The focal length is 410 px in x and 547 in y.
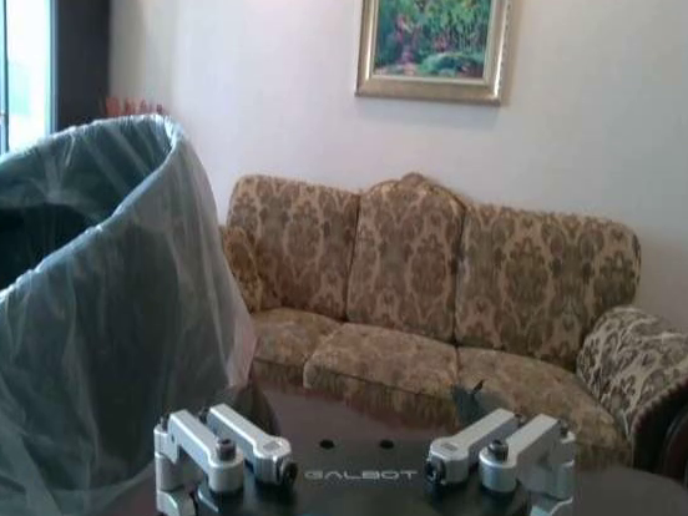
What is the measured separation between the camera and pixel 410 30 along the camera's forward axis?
2311 mm

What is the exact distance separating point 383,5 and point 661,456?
2013 millimetres

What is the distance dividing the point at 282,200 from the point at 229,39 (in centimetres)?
97.1

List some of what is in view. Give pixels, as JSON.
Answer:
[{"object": "trash bin", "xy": [60, 353]}]

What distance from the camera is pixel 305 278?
215.8 cm

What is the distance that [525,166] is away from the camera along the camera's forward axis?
2.227m

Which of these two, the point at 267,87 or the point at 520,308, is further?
the point at 267,87

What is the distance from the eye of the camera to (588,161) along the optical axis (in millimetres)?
2153

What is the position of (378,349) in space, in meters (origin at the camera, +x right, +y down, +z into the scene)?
(0.136, 0.279, 1.663)

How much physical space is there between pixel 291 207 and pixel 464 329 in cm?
101.8

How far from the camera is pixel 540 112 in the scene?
2.197 metres

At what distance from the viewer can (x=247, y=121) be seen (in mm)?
2592

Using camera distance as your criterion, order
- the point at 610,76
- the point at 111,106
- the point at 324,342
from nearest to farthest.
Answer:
the point at 324,342
the point at 610,76
the point at 111,106

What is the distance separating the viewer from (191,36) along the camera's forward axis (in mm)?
2651

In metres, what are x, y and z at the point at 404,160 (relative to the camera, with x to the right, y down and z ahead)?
(0.346, -0.428, 2.381)

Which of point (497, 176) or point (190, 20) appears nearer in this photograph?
point (497, 176)

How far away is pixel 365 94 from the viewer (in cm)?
239.7

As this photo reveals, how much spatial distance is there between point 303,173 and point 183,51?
105.6 cm
